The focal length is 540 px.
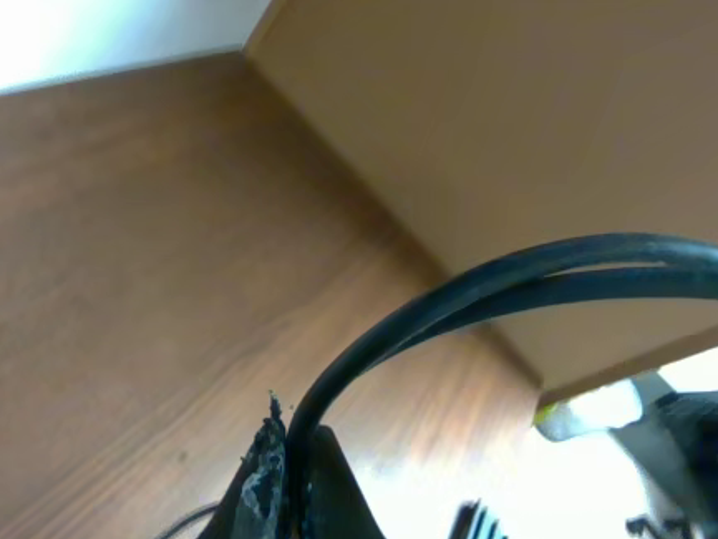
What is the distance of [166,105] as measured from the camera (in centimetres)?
74.7

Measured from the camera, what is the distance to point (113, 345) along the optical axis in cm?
50.8

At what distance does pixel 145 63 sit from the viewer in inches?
29.96

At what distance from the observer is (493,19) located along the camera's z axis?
778mm

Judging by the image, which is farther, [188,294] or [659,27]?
[659,27]

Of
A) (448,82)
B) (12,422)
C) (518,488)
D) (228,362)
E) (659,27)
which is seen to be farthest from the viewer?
(448,82)

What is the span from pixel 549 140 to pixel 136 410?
2.187ft

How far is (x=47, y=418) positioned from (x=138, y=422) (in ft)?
0.261

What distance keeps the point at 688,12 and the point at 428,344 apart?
0.535 metres

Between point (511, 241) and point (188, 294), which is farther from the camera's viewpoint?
point (511, 241)

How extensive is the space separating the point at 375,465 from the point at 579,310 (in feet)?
1.515

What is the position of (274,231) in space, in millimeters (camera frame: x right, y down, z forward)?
(-120, -53, 749)

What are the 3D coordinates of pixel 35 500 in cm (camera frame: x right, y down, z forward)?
(-25.3, 18.1, 39.8)

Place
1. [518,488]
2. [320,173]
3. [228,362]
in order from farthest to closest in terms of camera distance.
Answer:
[320,173] > [518,488] > [228,362]

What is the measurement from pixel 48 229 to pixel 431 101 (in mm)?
595

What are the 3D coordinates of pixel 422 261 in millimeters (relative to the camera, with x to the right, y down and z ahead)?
(107, -15, 950)

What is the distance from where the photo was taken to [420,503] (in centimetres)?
65.2

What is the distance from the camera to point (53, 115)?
0.608 meters

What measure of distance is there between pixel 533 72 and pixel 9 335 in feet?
2.399

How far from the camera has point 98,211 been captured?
22.78 inches

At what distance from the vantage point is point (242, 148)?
80.4cm

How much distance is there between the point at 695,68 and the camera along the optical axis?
2.297 feet

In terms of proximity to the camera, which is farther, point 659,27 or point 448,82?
point 448,82
